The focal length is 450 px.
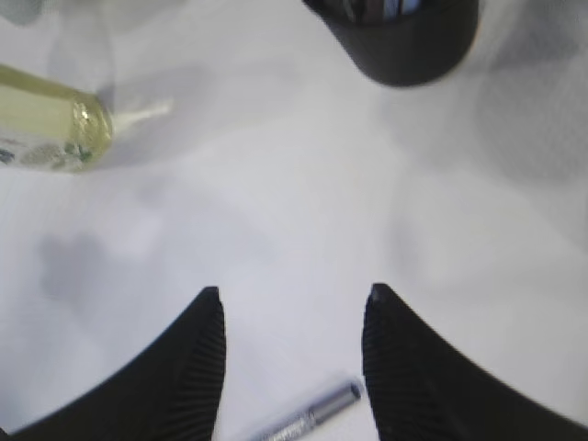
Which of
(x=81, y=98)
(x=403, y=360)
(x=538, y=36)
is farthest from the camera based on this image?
(x=81, y=98)

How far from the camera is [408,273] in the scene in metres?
0.273

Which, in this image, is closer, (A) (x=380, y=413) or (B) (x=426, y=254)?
(A) (x=380, y=413)

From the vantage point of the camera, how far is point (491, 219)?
258 millimetres

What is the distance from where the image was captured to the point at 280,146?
1.014ft

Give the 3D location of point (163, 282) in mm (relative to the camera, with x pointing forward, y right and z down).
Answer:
(338, -99, 59)

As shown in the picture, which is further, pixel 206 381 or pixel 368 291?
pixel 368 291

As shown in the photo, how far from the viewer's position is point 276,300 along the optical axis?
11.95 inches

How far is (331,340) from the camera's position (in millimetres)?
289

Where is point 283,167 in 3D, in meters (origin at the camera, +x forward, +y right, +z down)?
(0.307, -0.009, -0.024)

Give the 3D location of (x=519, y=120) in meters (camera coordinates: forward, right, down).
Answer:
(0.256, 0.126, -0.046)

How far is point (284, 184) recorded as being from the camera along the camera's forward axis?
306 mm

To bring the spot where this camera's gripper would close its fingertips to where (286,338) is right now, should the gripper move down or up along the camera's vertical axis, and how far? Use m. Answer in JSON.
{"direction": "down", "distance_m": 0.064}

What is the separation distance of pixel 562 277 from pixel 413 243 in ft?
0.259

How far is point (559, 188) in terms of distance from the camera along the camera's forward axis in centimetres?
24.7

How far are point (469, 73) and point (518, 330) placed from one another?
0.149 metres

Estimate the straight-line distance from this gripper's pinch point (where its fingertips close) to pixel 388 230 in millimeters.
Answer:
168

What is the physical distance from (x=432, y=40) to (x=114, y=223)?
26.9 cm

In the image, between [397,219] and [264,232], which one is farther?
[264,232]

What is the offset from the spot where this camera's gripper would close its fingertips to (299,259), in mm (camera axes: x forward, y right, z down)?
(178, 3, 12)

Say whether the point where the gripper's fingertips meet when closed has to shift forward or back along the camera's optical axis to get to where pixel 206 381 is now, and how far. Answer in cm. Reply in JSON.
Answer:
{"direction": "back", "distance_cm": 2.4}

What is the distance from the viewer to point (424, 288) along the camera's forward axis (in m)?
0.269

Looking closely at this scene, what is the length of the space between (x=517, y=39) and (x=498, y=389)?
0.243 metres

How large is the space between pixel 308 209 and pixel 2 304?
0.296m

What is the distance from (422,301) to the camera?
269 millimetres

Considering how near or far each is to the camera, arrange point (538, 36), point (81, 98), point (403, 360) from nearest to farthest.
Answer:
point (403, 360), point (538, 36), point (81, 98)

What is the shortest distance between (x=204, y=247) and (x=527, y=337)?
0.697ft
